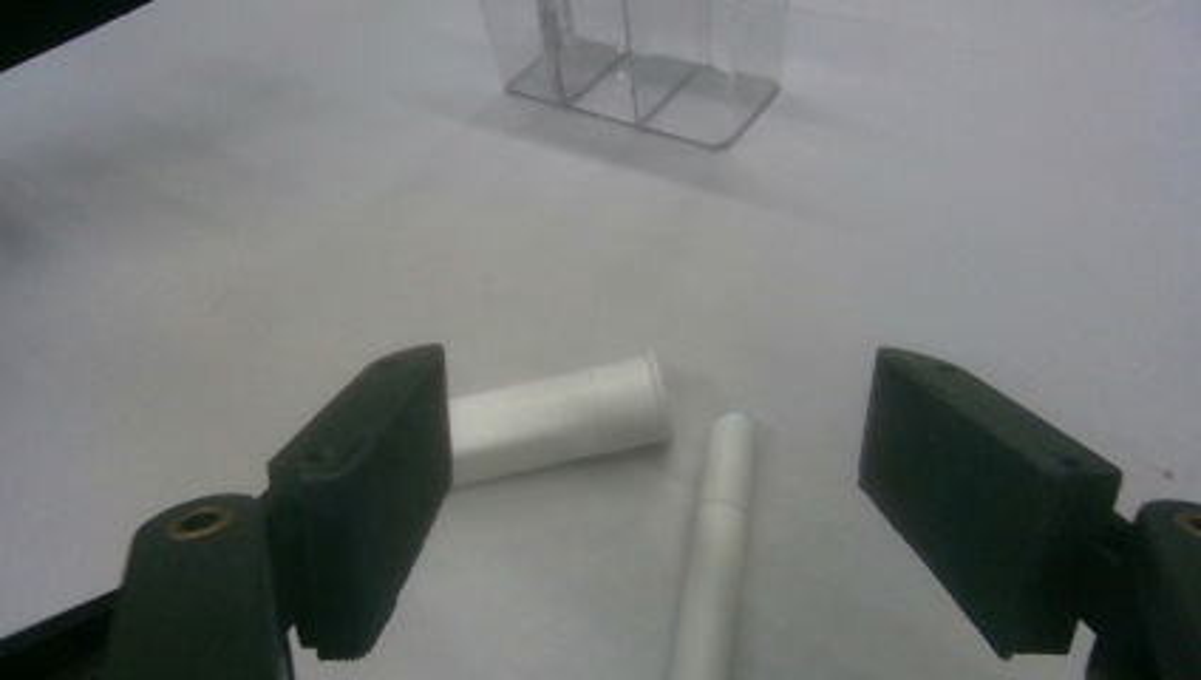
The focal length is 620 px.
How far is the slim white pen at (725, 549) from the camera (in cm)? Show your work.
True size ~ 1.3 cm
Edges: (691, 544), (744, 552)
Apparent size = sqrt((744 - 691)**2 + (552 - 544)**2) = 54 px
Distance = focal length * true size / apparent size = 620 * 1.3 / 54 = 14.9 cm
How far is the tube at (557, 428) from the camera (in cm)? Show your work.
True size ~ 2.3 cm
Edges: (547, 379), (565, 462)
Apparent size = sqrt((565 - 547)**2 + (462 - 379)**2) = 85 px
Distance = focal length * true size / apparent size = 620 * 2.3 / 85 = 16.8 cm
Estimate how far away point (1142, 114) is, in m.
0.239
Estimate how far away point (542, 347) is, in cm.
20.7
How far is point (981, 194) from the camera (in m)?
0.224
